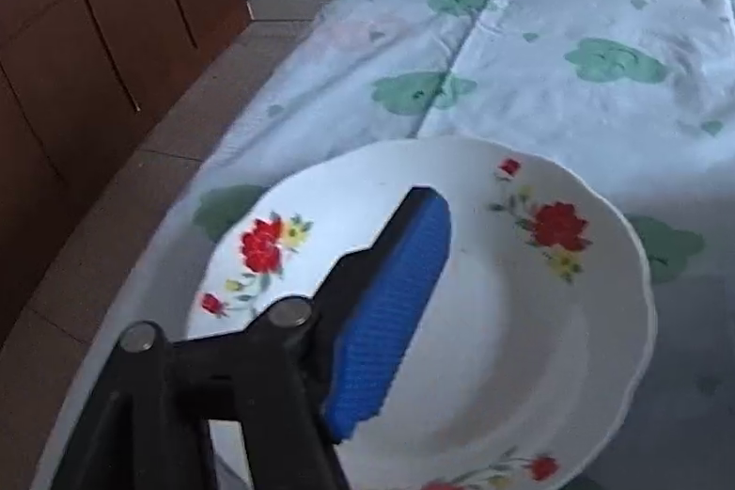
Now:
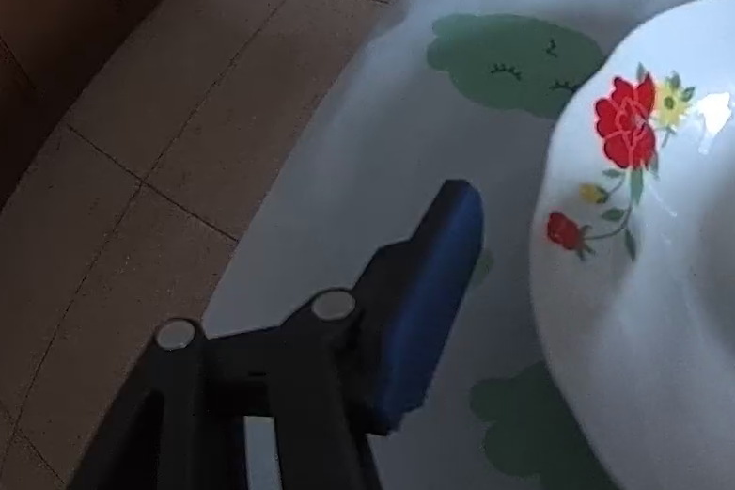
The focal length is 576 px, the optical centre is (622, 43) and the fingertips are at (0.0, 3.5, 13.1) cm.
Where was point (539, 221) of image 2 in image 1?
[197, 299]
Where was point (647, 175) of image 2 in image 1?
[273, 276]
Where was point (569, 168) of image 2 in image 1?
[220, 272]
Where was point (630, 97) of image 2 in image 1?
[264, 230]
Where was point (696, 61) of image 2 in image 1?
[312, 202]
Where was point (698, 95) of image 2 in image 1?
[314, 226]
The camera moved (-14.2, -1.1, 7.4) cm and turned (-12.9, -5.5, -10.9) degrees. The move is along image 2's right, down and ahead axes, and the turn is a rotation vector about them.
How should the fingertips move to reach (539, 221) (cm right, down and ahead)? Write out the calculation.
In image 1: (197, 299)
Lens distortion: too large to triangulate
Depth by eye ≈ 11.9 cm
Right of the camera = (x - centre x) · depth / focal length = (539 - 622) · 11.9 / 576 = -1.7 cm
Down from the camera = (y - centre y) · depth / focal length = (221 - 43) · 11.9 / 576 = 3.7 cm
Offset = (right, down, depth) - fingertips = (-1.7, 3.7, 11.9) - (0.0, 3.5, 13.1) = (-1.7, 0.2, -1.2) cm
Would closing now pinch that exact spot? yes
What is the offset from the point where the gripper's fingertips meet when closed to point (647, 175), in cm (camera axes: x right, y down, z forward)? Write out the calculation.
In image 1: (273, 276)
Lens distortion: too large to triangulate
Depth by eye ≈ 14.6 cm
Right of the camera = (x - centre x) · depth / focal length = (647 - 622) · 14.6 / 576 = 0.6 cm
Down from the camera = (y - centre y) · depth / focal length = (175 - 43) · 14.6 / 576 = 3.3 cm
Offset = (right, down, depth) - fingertips = (0.6, 3.3, 14.6) - (0.0, 3.5, 13.1) = (0.6, -0.2, 1.5) cm
Would closing now pinch that exact spot? no
